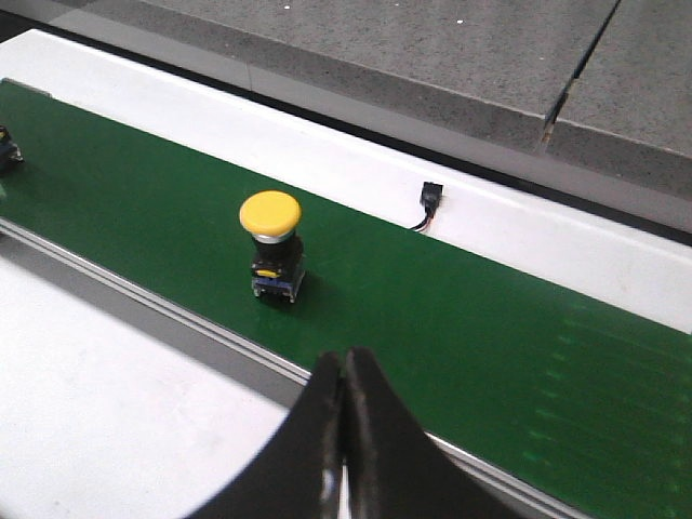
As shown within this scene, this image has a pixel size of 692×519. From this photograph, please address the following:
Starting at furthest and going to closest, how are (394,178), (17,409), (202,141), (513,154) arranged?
1. (202,141)
2. (394,178)
3. (513,154)
4. (17,409)

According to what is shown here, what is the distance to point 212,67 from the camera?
0.69m

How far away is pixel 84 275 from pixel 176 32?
385mm

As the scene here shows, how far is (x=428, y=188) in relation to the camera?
0.54 m

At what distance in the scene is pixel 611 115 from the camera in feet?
1.58

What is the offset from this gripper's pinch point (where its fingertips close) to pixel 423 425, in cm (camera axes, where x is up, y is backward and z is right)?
(-7.2, -19.6, 4.4)

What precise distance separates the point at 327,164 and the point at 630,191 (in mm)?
300

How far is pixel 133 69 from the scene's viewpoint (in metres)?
0.73

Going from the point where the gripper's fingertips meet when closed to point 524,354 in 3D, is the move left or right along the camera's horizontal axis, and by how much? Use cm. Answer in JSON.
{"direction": "right", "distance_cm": 11.4}

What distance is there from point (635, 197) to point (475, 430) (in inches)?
12.01

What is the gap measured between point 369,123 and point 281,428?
0.56 metres

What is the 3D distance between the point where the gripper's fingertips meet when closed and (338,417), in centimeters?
3.0

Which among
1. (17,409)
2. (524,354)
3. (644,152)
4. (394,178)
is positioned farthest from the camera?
(394,178)

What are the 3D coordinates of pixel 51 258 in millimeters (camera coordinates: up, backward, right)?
(-9, -423, -230)

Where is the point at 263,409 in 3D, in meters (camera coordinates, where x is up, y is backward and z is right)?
(-0.120, -0.394, -0.059)

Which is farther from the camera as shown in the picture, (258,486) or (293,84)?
(293,84)

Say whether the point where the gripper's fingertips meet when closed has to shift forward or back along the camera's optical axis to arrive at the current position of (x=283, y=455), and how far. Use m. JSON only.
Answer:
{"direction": "back", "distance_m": 0.043}

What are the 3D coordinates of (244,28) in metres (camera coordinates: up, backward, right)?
(0.248, -0.608, -0.111)

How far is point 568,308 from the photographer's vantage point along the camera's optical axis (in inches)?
14.47

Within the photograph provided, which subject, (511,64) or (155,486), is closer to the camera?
(155,486)

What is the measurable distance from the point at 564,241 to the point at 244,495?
0.50 metres

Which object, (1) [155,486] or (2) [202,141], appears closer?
(1) [155,486]

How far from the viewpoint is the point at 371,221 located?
0.43 meters

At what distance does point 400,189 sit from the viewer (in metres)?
0.56

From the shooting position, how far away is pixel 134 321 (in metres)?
0.44

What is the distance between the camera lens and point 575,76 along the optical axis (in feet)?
1.78

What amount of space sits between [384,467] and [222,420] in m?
0.34
